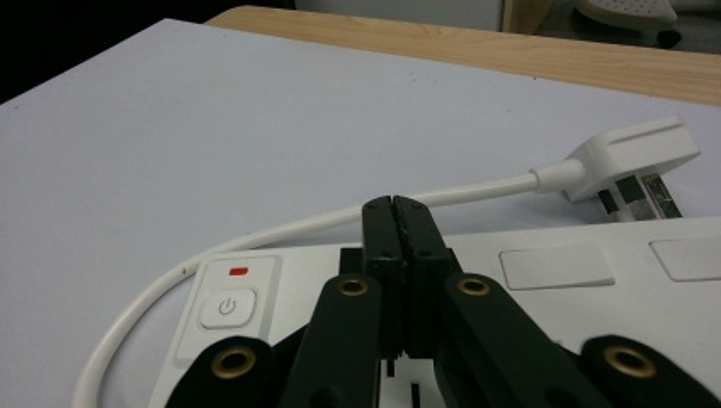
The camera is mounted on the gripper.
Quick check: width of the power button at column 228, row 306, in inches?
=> 0.5
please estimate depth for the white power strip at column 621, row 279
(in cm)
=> 10.4
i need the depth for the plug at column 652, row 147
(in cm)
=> 12.7
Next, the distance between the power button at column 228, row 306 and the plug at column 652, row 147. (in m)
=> 0.153
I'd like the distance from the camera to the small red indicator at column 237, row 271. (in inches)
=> 5.0
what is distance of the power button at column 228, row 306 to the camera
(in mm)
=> 119
